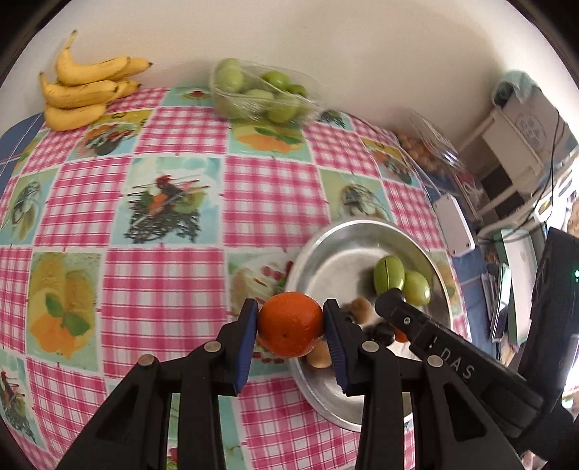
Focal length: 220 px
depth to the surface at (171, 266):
7 inches.
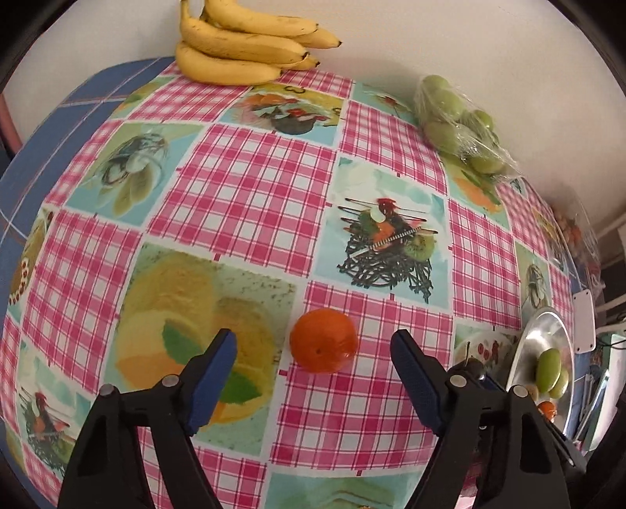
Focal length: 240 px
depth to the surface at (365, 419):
5 inches.
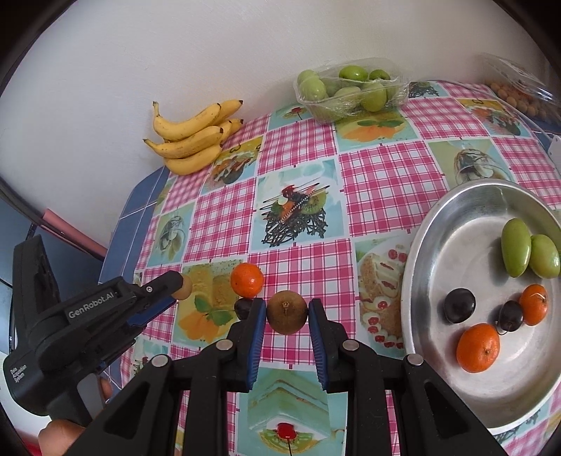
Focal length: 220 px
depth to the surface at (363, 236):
8 inches.
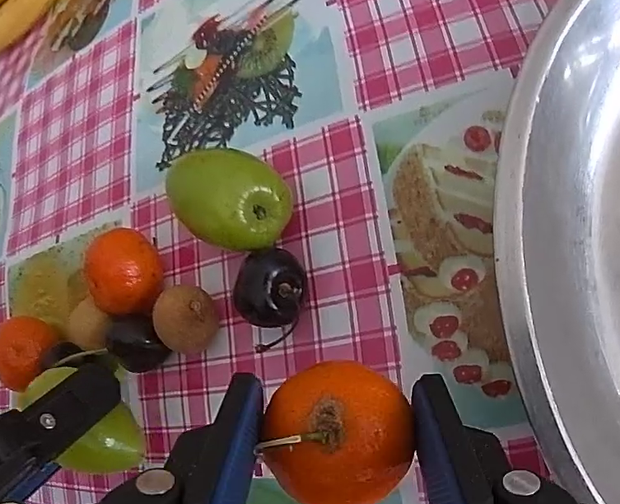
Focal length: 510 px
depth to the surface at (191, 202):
7 inches.
